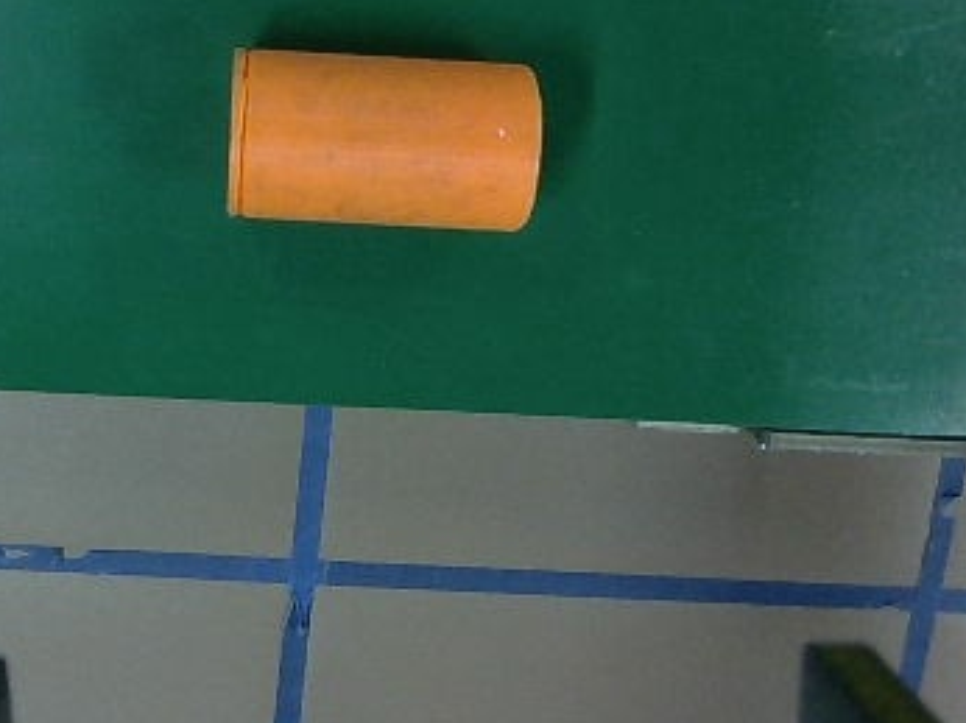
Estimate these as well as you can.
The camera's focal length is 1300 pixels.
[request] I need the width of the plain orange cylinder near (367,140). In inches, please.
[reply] 1.7 inches or so.
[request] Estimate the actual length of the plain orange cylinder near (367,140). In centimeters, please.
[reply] I make the plain orange cylinder near (367,140) about 8.0 centimeters.
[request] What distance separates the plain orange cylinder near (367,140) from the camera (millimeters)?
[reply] Its depth is about 332 millimeters.
